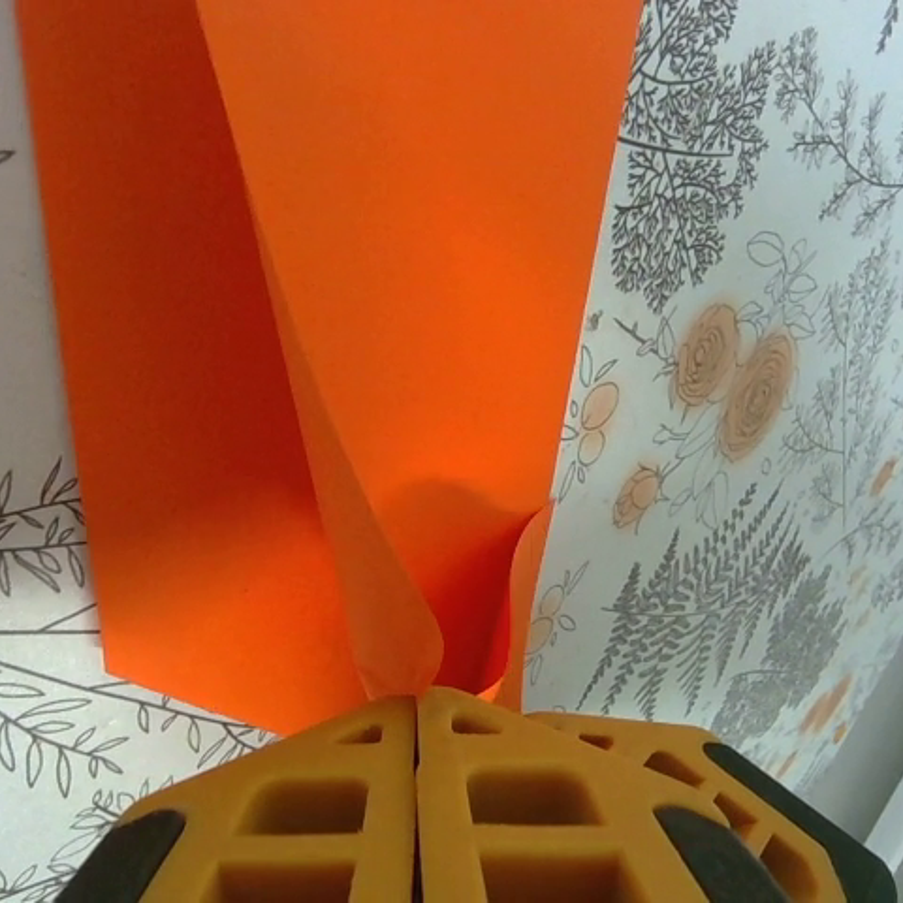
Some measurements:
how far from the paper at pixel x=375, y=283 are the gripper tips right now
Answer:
6.2 centimeters from the fingertips.
